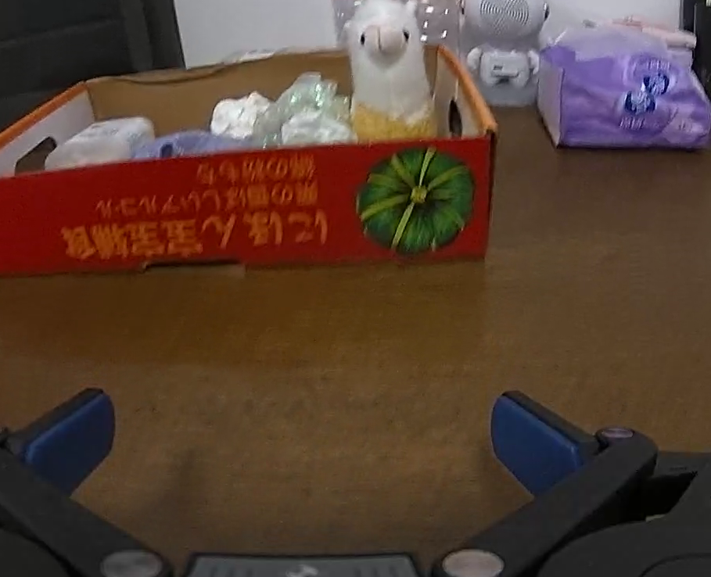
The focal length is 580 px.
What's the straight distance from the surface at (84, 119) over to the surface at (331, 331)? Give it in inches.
13.5 in
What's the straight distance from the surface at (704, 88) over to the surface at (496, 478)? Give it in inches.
19.3 in
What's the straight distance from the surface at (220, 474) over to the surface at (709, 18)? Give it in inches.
22.4 in
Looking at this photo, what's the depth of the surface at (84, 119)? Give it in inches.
18.0 in
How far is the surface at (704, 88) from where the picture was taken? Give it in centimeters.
47.7 cm
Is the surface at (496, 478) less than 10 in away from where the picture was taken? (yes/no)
Yes
